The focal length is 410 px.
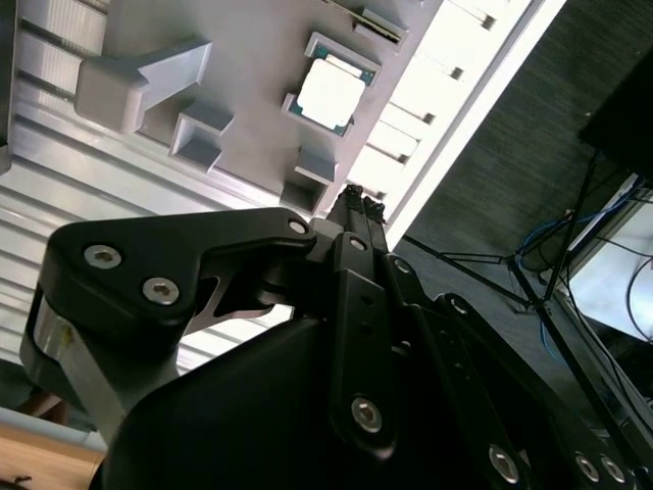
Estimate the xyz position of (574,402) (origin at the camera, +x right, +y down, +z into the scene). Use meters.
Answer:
(1.115, 0.712, 1.784)

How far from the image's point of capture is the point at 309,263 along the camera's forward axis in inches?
4.35

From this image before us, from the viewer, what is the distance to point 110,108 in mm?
196

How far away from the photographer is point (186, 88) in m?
0.324

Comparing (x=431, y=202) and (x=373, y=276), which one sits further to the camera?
(x=431, y=202)

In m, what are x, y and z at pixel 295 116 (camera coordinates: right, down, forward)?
(-0.023, -0.100, 0.320)

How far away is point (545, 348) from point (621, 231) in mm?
637

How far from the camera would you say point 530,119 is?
115.6 centimetres

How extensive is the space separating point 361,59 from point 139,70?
0.159 metres

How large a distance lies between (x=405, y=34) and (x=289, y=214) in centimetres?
21.8

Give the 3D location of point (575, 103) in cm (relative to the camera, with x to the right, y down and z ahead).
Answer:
(70.5, -39.1, 112.4)

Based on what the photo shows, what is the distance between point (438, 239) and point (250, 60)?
117.2 centimetres

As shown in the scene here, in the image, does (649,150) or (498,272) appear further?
(498,272)

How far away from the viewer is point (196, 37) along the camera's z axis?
304 mm

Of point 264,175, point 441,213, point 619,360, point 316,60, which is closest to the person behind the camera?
point 316,60

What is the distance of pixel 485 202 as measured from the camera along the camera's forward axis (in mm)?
1304

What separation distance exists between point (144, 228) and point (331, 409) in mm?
54

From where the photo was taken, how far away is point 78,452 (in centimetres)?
84.0

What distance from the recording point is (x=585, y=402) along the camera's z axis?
1.780 m

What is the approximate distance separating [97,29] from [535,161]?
122.5 centimetres

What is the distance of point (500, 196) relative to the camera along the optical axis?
1290mm

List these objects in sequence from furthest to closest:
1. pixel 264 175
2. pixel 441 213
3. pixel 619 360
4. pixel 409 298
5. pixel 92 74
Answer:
pixel 619 360 → pixel 441 213 → pixel 264 175 → pixel 92 74 → pixel 409 298

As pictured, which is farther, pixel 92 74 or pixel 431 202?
pixel 431 202
